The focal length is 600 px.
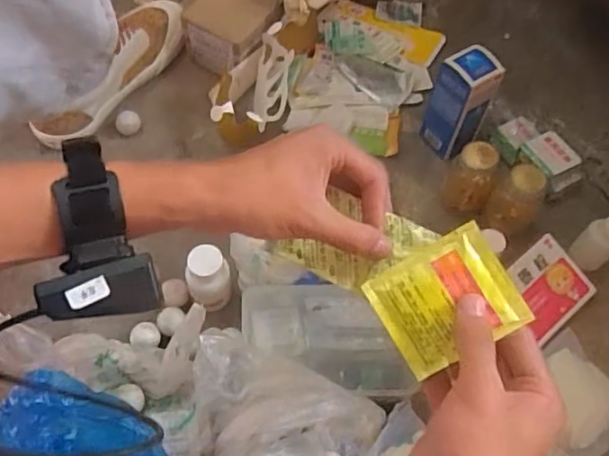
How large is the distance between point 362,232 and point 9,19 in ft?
1.238

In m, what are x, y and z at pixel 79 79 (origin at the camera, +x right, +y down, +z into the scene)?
(-0.247, -0.163, 0.635)

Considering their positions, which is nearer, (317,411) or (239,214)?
(239,214)

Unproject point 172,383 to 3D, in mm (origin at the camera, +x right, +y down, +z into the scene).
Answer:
(-128, 149, 566)

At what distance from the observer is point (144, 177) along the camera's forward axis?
34.7 cm

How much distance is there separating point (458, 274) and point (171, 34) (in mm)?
601

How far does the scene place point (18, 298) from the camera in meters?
0.653

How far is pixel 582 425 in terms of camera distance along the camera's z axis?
1.958 feet

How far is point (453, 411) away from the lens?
0.317m

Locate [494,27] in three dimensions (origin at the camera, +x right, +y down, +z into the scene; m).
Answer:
(0.279, -0.297, 0.901)

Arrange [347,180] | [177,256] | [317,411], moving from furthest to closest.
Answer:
1. [177,256]
2. [317,411]
3. [347,180]

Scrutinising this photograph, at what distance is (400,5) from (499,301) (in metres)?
0.654

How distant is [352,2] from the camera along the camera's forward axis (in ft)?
2.951

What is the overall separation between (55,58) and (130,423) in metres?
0.370

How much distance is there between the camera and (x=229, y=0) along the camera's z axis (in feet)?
2.565

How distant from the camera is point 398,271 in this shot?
14.57 inches

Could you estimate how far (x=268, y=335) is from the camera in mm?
621

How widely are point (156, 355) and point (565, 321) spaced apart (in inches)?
16.82

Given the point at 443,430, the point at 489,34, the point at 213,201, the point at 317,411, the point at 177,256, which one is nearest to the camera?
the point at 443,430

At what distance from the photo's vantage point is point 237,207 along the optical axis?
0.353m

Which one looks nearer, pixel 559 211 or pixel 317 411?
pixel 317 411

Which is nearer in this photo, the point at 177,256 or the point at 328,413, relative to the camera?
the point at 328,413

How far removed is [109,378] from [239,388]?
133 mm
